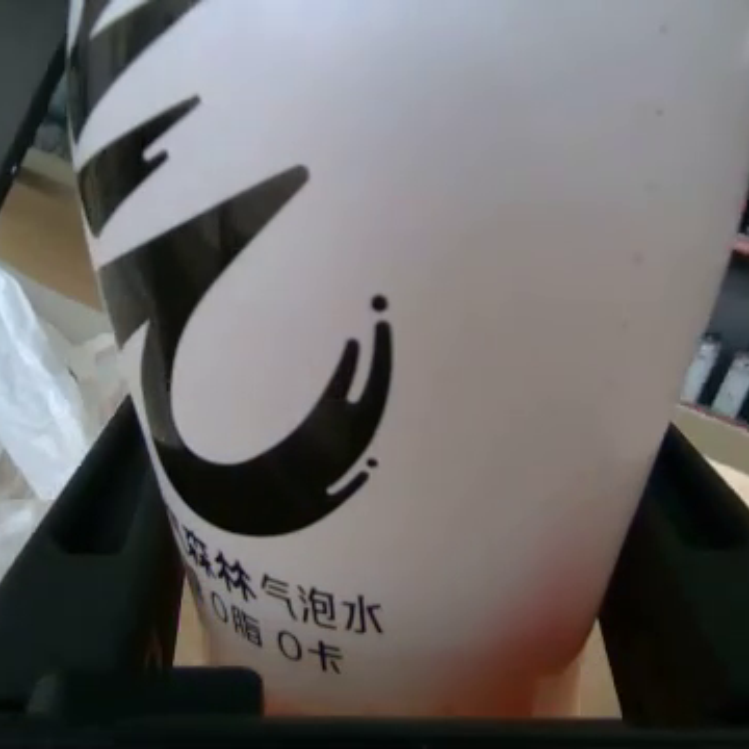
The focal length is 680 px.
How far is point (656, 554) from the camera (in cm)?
8.0
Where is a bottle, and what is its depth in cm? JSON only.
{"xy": [435, 313], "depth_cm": 5.8}
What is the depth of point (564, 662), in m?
0.087
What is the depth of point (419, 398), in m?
0.061
